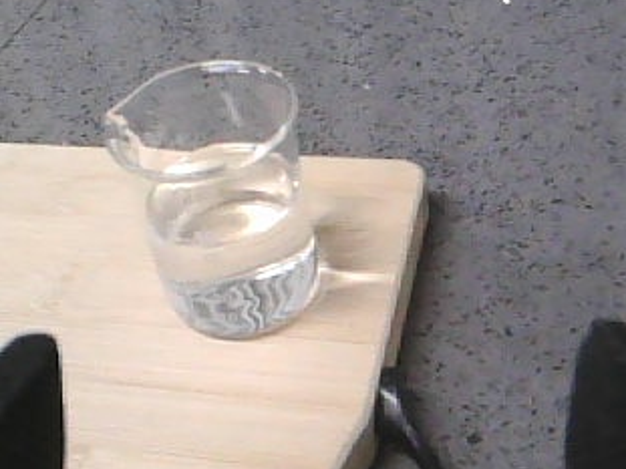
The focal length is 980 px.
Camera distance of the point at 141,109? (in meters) 0.253 m.
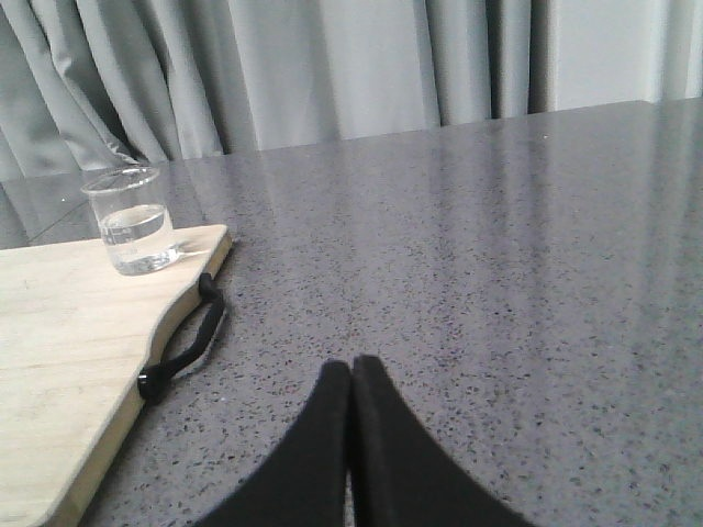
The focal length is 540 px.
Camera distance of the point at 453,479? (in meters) 0.071 m.
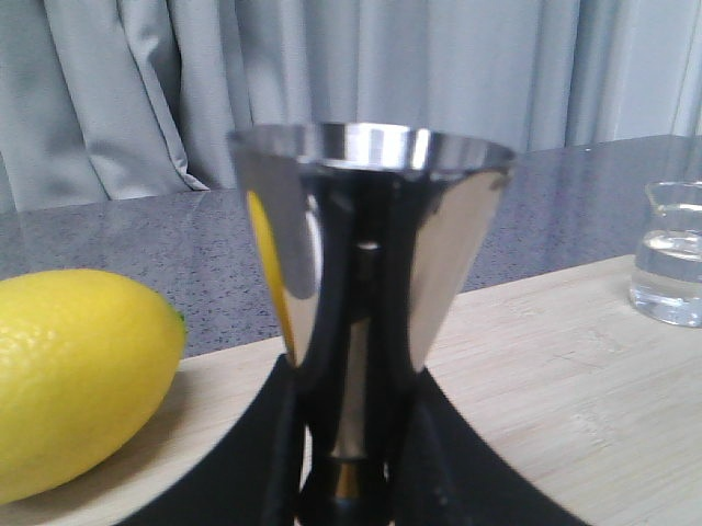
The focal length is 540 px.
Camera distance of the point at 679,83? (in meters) 0.765 m.
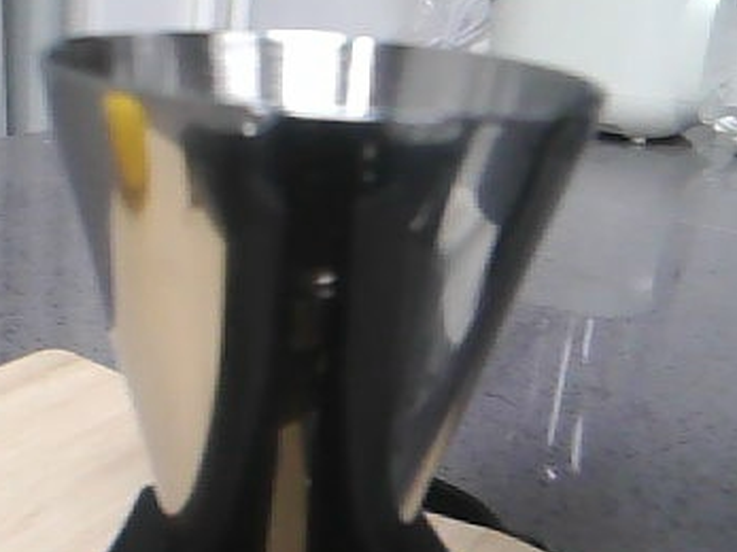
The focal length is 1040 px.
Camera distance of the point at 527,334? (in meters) 0.499 m.
